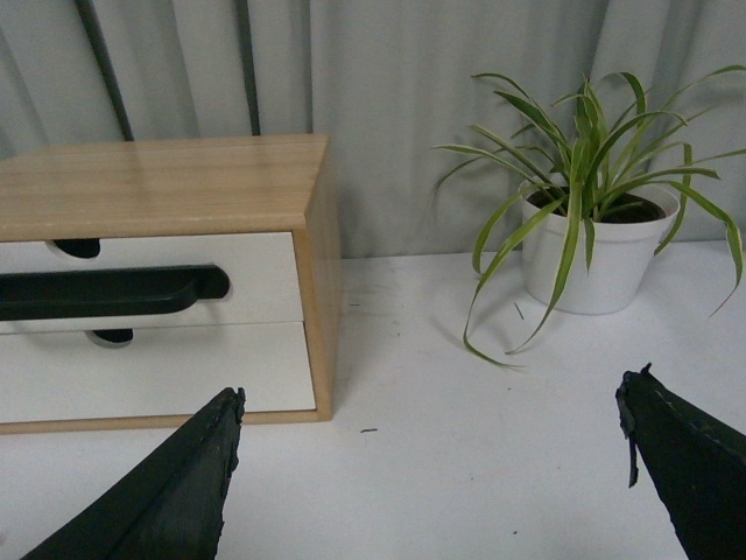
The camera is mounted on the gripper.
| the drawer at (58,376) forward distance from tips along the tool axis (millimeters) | 229 |
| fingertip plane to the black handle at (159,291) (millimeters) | 203 |
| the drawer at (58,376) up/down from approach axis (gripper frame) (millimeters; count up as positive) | -198 |
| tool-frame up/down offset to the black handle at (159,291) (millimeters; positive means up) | -96 |
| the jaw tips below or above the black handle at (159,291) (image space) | below |
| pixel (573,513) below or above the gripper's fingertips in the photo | below |
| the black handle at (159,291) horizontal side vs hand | left |
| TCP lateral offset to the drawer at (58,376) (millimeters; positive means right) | -282 |
